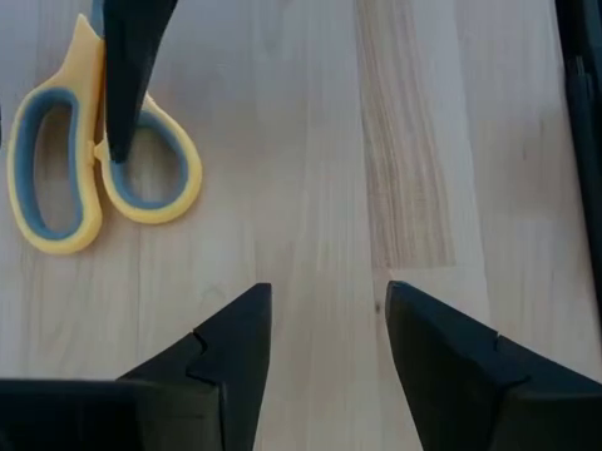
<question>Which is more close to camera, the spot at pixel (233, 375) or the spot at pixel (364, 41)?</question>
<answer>The spot at pixel (233, 375).</answer>
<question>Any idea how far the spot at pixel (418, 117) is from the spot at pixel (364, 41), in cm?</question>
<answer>About 4.3 cm.</answer>
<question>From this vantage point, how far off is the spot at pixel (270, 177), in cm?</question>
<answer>About 17.2 cm.</answer>
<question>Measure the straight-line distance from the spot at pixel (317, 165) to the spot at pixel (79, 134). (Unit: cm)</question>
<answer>About 9.9 cm.</answer>
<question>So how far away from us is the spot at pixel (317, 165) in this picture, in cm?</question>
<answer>About 17.5 cm.</answer>
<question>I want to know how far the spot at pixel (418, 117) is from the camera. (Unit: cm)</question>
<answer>About 18.3 cm.</answer>
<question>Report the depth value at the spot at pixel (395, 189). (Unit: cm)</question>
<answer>About 17.7 cm.</answer>
